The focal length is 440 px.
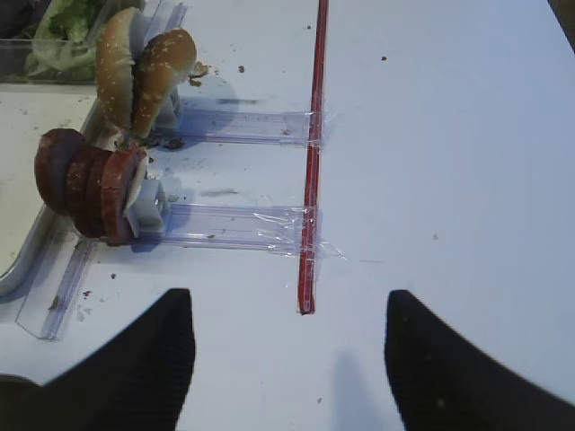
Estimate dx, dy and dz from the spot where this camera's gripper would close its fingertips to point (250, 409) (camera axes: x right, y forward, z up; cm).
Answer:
(-2.2, 12.6, -9.2)

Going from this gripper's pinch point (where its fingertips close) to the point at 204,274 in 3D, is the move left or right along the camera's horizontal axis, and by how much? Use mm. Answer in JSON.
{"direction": "left", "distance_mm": 58}

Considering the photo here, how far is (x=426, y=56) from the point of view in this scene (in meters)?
0.442

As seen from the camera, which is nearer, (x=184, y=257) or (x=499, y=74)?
(x=184, y=257)

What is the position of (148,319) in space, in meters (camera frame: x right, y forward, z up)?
(-0.031, 0.098, -0.026)

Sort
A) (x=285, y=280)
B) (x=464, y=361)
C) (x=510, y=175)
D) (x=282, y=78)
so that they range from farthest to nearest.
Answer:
(x=282, y=78) → (x=510, y=175) → (x=285, y=280) → (x=464, y=361)

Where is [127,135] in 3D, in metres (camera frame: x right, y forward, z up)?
(-0.135, 0.365, 0.055)

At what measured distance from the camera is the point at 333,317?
0.281 metres

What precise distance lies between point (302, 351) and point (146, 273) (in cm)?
11.7

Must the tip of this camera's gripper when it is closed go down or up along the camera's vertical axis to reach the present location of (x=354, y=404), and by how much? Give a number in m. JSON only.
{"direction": "down", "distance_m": 0.090}

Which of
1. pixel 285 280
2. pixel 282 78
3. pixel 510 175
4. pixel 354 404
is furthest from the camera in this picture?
pixel 282 78

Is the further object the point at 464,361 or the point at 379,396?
the point at 379,396

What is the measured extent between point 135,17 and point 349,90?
19.2 cm

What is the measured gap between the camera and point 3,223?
31.3cm

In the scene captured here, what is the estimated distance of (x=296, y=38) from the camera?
45.6 cm

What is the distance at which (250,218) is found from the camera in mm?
325

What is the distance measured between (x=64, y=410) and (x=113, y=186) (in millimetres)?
217

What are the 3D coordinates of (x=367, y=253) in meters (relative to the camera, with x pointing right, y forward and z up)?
(0.055, 0.307, -0.036)

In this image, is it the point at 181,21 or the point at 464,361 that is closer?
the point at 464,361

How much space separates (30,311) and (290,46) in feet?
1.075

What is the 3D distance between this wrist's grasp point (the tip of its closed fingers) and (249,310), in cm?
16.8

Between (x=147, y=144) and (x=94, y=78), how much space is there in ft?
0.300

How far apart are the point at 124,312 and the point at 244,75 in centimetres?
24.6

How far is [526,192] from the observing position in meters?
0.341

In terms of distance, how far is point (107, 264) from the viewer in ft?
0.996

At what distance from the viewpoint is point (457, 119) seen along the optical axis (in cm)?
38.9

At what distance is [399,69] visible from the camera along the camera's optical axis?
16.89 inches
